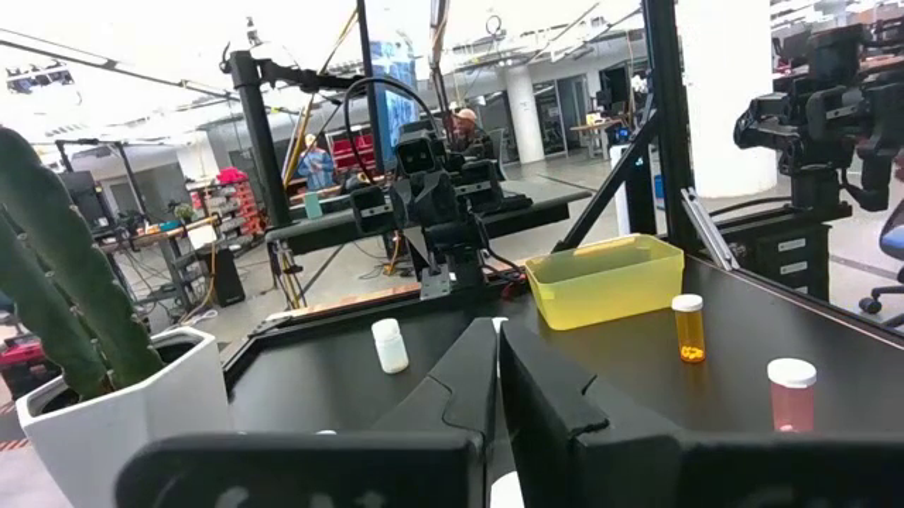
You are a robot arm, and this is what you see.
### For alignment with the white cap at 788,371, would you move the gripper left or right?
right

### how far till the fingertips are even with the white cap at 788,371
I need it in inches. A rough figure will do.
6 inches

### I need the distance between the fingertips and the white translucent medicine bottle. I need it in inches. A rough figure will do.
14 inches

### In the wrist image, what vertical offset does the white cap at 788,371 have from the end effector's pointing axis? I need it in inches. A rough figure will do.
down: 5 inches

